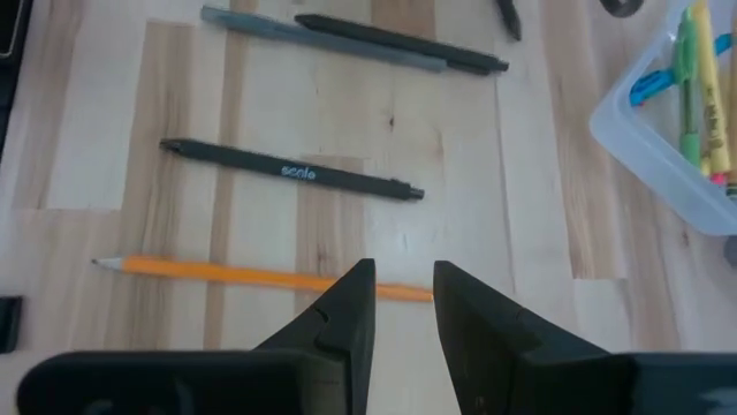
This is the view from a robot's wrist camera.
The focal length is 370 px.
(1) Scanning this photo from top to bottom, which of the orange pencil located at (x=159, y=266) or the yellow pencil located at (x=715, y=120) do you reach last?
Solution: the orange pencil
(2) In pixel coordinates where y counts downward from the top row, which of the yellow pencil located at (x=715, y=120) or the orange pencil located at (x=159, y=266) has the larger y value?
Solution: the orange pencil
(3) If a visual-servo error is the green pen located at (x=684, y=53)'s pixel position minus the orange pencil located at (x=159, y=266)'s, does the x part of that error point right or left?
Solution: right
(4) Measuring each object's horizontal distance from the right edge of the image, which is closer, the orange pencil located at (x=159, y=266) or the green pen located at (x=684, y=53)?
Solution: the green pen
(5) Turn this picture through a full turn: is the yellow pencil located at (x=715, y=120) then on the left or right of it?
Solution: right
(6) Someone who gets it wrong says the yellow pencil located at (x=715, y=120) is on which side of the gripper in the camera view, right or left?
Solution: left
